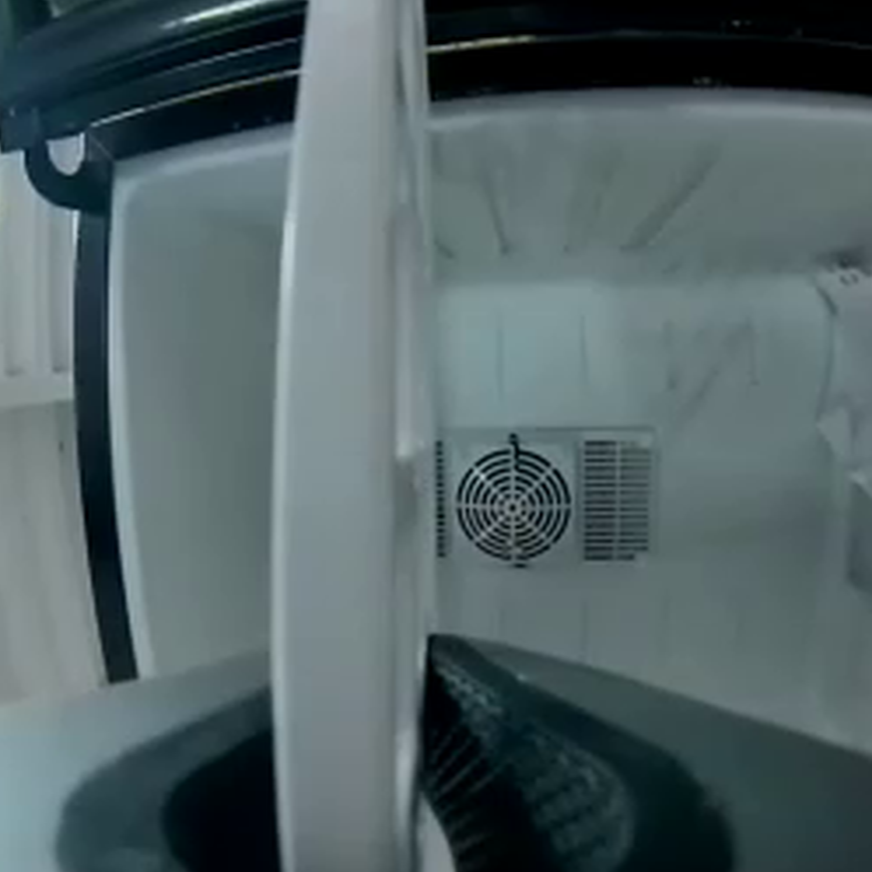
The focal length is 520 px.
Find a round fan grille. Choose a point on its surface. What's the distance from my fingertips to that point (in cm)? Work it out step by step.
Where the fingertips would meet: at (379, 611), depth ≈ 10.7 cm
Round fan grille: at (513, 502), depth ≈ 25.4 cm
Ahead = object depth − fingertip depth = 25.4 − 10.7 = 14.7 cm
Right of the fingertips ≈ 5.7 cm
Down from the fingertips ≈ 1.6 cm
Total distance = √(ahead² + right² + down²) = √(14.7² + 5.7² + 1.6²) = 15.8 cm
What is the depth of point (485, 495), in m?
0.256
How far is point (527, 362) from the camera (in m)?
0.256
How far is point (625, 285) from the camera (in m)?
0.247
